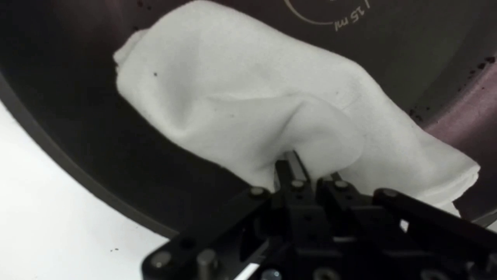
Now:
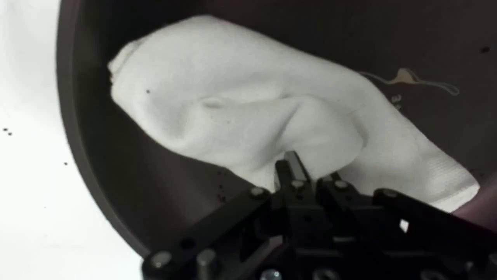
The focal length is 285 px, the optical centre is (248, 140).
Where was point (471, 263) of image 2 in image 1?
on the gripper
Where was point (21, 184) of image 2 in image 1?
out of view
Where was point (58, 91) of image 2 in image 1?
out of view
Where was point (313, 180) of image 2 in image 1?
on the gripper
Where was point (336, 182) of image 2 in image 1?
on the gripper
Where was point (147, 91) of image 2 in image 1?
moved
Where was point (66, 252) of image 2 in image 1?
out of view
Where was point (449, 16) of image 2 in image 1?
out of view
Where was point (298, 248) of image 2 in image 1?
on the gripper
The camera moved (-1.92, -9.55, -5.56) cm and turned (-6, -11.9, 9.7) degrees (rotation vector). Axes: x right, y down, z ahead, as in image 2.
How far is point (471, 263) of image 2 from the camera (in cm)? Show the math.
In image 1: it moves with the camera, so can't triangulate
Depth ≈ 9.6 cm
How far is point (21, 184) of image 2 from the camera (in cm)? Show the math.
In image 1: out of view, so can't triangulate
Depth ≈ 23.5 cm
